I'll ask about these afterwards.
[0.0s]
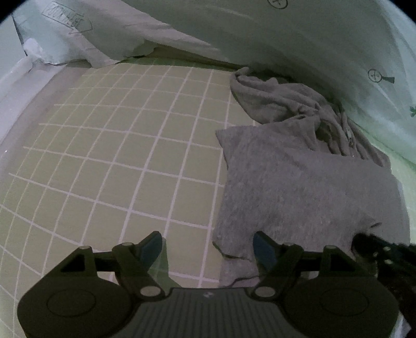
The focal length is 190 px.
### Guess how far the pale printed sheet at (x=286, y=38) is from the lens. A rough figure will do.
Approximately 22 centimeters.

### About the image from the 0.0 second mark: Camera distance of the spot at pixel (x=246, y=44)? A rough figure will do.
Approximately 25 centimeters.

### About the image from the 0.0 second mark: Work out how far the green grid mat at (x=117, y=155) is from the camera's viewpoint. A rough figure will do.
Approximately 19 centimeters.

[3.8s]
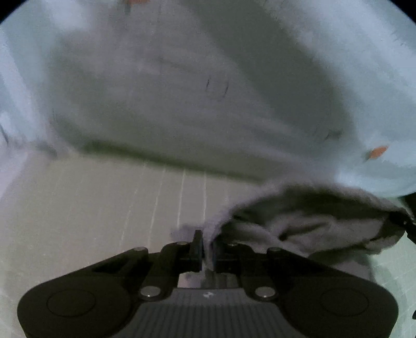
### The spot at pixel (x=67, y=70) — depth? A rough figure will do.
Approximately 21 centimeters.

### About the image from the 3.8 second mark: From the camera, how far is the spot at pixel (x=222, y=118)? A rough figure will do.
Approximately 29 centimeters.

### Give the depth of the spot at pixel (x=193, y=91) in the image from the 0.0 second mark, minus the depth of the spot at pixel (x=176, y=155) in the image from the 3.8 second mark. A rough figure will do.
-10 centimeters.

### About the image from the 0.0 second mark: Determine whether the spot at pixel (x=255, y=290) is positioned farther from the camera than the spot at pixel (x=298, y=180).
No.

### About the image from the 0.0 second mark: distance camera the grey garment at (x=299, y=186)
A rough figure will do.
Approximately 18 centimeters.

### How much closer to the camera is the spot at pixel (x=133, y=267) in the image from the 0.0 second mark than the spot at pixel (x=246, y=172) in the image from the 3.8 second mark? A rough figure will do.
29 centimeters.

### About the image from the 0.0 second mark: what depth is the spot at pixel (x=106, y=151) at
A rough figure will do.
Approximately 20 centimeters.

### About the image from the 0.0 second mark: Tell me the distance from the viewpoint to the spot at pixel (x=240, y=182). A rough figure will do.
Approximately 18 centimeters.

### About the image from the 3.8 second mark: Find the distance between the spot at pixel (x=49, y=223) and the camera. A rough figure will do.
Approximately 22 centimeters.

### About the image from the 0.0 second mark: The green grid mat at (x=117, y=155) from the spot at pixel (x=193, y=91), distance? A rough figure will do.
Approximately 15 centimeters.

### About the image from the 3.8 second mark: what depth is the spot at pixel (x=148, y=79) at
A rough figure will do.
Approximately 24 centimeters.

